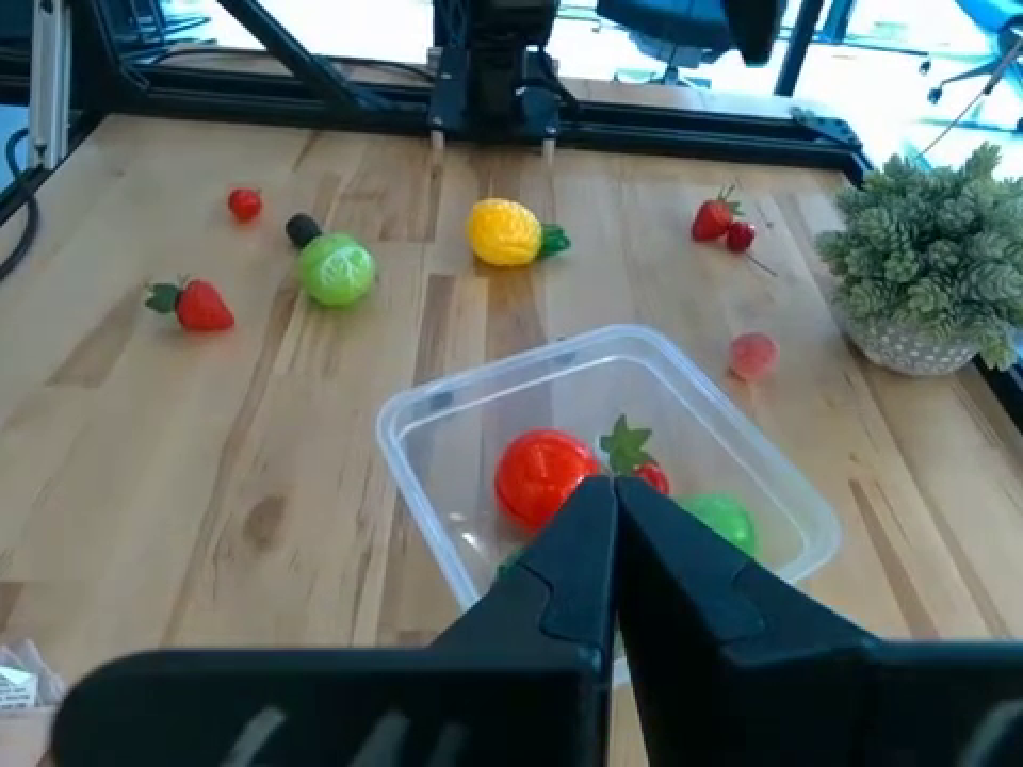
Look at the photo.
### Suppose the picture is mirrored top-to-bottom. Is the red tomato-like fruit seen at column 548, row 461 then to the left or right of the green fruit seen at column 335, row 265?
right

### Suppose the green fruit seen at column 335, row 265 gets towed away from the red tomato-like fruit seen at column 548, row 461. Which side of the green fruit seen at column 335, row 265 is at the front, left or right?
left

